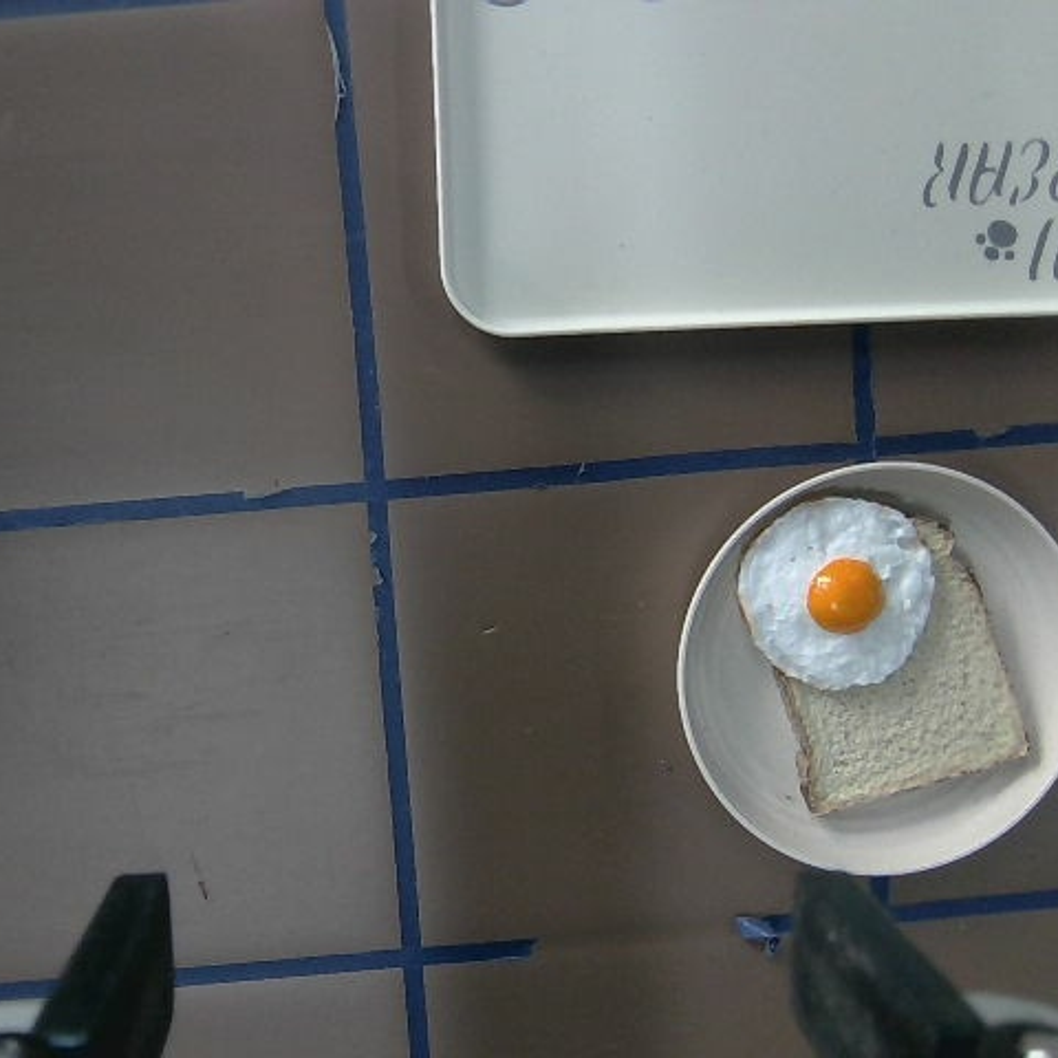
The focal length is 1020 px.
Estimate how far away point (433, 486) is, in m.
0.498
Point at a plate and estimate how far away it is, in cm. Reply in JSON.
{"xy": [743, 743], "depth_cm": 49.9}
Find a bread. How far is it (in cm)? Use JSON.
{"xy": [940, 721], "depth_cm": 49.0}
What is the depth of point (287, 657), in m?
0.505
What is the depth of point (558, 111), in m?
0.481
